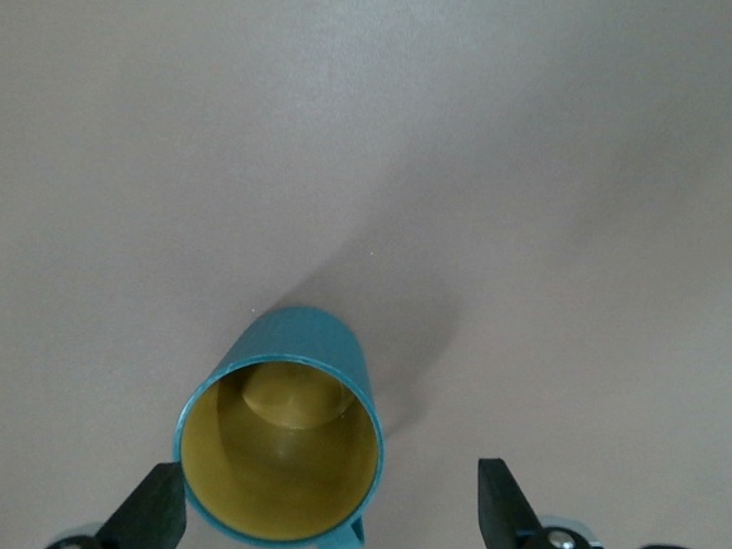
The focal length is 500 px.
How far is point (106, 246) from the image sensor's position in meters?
0.267

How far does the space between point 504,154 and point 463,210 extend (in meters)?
0.036

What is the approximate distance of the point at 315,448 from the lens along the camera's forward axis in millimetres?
252

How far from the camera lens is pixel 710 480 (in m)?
0.297

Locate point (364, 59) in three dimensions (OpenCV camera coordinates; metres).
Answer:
(-0.001, -0.110, 0.257)

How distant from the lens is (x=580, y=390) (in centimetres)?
28.7

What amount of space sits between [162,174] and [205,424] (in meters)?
0.134

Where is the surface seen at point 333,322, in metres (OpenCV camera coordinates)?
(-0.017, 0.025, 0.261)

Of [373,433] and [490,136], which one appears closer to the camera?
[373,433]

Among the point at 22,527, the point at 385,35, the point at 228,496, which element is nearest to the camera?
the point at 228,496

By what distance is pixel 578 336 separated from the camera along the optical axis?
282 millimetres

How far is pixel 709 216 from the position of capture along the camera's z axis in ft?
0.899

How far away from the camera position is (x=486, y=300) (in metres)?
0.277

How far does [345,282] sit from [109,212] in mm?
131

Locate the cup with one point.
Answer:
[282,445]

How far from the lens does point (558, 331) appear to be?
0.922 ft

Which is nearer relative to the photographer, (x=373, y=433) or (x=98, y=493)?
(x=373, y=433)

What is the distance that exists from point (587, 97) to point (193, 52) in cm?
20.5
